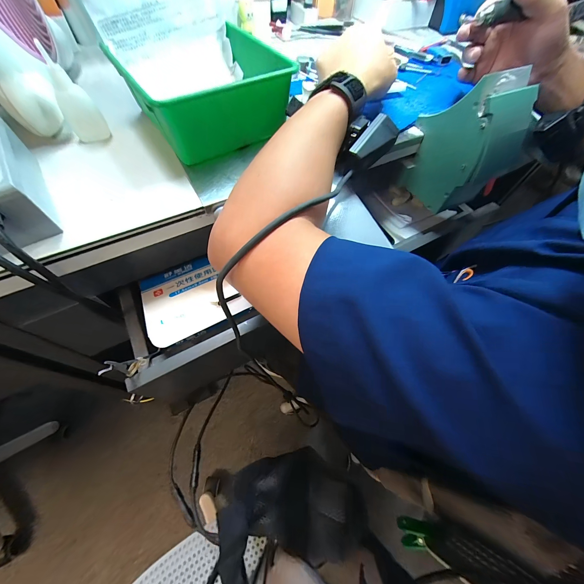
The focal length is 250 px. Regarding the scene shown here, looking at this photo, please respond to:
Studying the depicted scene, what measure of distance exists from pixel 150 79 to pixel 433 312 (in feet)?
1.361

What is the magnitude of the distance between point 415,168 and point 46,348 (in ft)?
1.823

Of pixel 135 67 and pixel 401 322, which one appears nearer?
pixel 401 322

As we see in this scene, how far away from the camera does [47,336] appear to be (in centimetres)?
30.0

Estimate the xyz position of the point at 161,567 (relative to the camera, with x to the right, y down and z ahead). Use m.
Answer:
(-0.213, 0.448, 0.399)

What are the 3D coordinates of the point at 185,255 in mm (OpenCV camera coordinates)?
(-139, -47, 320)

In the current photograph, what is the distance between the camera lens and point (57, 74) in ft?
0.791

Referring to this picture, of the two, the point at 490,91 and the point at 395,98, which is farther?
the point at 395,98

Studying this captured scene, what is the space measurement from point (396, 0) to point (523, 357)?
2.411ft

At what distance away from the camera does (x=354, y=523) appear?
0.368 m

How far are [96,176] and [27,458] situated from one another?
3.270 ft

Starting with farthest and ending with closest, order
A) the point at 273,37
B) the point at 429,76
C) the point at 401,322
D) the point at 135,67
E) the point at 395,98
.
1. the point at 273,37
2. the point at 429,76
3. the point at 395,98
4. the point at 135,67
5. the point at 401,322

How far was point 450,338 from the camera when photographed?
0.117 m

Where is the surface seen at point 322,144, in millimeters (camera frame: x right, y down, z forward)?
(27, -131, 217)

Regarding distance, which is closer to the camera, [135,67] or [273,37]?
[135,67]

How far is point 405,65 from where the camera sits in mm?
410

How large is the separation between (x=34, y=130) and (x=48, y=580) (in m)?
1.088

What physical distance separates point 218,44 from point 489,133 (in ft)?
1.166

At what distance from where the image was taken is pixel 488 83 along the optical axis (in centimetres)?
25.6

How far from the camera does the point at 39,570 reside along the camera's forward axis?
66.2cm

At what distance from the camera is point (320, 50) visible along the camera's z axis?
0.519 meters

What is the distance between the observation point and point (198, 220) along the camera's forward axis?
0.254 meters

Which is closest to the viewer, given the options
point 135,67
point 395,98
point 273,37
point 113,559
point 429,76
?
point 135,67
